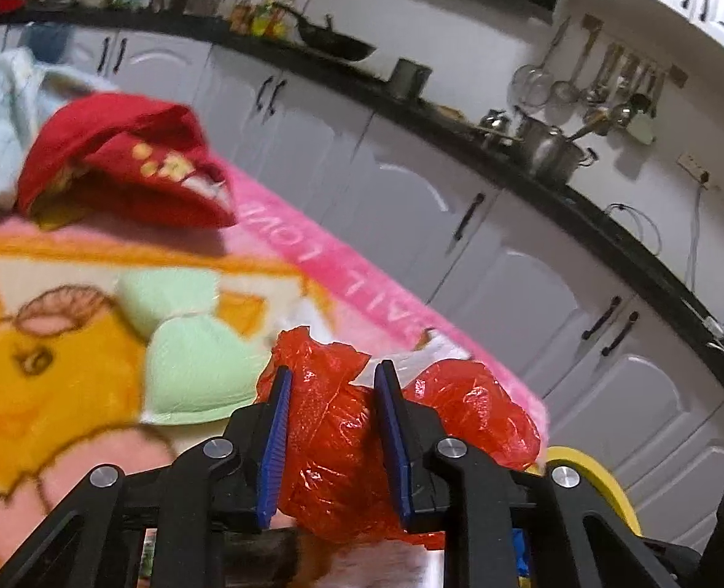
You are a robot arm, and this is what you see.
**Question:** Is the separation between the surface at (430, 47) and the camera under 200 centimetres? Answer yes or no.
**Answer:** yes

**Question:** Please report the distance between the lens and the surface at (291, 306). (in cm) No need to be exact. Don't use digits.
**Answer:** thirty-five centimetres

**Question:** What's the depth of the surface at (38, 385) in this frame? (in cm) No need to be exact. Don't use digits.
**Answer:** sixteen centimetres

